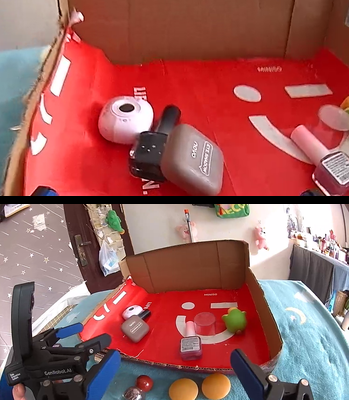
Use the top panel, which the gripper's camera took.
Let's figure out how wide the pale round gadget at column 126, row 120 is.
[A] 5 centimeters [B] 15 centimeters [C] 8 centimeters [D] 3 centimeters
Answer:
A
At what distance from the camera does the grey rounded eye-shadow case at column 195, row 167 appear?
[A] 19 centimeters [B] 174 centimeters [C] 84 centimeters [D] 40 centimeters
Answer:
A
